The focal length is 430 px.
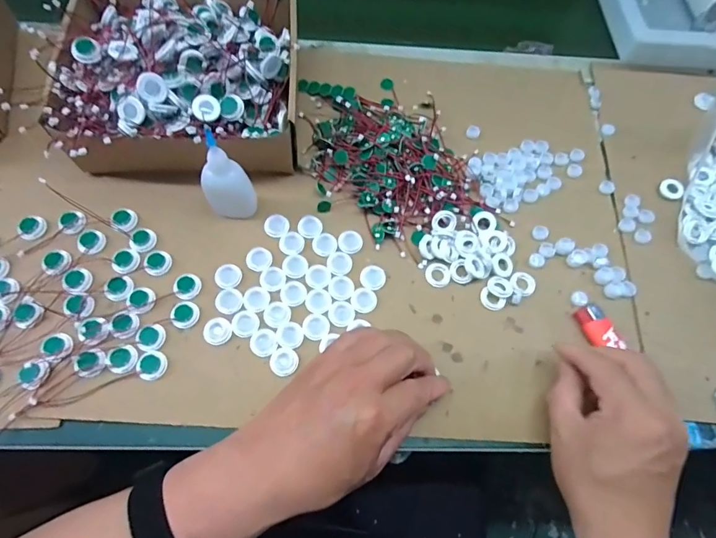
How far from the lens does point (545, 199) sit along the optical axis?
43.0cm

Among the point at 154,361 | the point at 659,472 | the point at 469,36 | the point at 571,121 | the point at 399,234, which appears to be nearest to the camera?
the point at 659,472

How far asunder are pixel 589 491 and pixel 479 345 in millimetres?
130

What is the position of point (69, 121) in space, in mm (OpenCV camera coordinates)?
(-234, -119, 344)

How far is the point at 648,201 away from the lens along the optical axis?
1.418 ft

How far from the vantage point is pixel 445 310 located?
38.4cm

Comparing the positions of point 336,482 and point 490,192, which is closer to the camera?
point 336,482

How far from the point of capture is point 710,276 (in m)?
0.402

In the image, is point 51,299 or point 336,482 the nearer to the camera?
point 336,482

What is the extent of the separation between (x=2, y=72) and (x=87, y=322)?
11.49 inches

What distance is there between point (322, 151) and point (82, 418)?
1.024 ft

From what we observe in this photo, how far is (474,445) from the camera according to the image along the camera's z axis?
1.119 feet

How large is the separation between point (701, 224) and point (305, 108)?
0.420 m

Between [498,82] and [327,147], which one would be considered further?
[498,82]

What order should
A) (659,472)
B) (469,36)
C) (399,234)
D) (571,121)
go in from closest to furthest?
(659,472), (399,234), (571,121), (469,36)

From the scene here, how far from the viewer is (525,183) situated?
432 millimetres

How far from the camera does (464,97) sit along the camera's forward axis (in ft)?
1.563

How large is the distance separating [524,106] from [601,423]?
0.348 meters

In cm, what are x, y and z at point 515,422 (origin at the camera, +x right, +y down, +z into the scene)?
(12.9, 12.6, 34.8)

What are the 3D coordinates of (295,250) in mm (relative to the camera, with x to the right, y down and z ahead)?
(-57, -17, 393)

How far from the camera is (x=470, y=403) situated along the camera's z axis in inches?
13.92

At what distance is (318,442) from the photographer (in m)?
0.279

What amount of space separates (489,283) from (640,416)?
0.509 feet
